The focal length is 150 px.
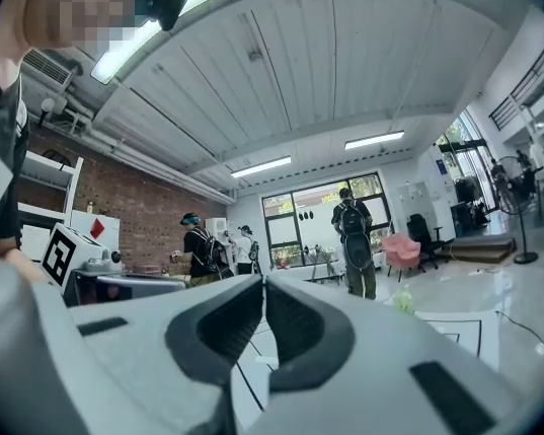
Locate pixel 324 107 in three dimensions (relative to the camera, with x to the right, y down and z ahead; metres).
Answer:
(0.799, -1.615, 1.888)

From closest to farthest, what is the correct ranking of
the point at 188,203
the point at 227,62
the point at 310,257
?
the point at 227,62, the point at 188,203, the point at 310,257

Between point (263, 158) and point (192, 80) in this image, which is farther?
point (263, 158)

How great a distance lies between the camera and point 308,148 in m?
2.906

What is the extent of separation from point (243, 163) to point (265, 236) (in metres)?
2.027

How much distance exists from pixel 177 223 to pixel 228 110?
2278mm

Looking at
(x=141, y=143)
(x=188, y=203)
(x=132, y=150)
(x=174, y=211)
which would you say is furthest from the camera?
(x=188, y=203)

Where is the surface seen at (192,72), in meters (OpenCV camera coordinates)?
(-0.837, -1.507, 1.090)

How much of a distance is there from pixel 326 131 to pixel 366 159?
7.176 ft

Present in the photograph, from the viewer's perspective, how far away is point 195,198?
332.9cm

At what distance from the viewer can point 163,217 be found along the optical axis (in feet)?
8.072

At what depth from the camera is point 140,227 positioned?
198.7 cm

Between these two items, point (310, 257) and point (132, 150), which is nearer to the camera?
point (132, 150)

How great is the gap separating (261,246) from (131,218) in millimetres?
3090

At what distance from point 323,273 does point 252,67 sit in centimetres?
388.4

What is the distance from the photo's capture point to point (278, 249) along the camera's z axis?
4.099m

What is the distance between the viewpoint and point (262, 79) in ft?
4.449

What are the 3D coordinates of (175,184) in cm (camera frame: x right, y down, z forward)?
(-189.9, -63.1, 267.3)

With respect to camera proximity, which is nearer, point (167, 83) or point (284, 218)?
point (167, 83)

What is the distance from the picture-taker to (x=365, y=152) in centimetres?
327.8

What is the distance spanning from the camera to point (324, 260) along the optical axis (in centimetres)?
353.8

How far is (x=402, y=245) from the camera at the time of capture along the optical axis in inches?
95.17

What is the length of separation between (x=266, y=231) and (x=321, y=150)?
2.490 m
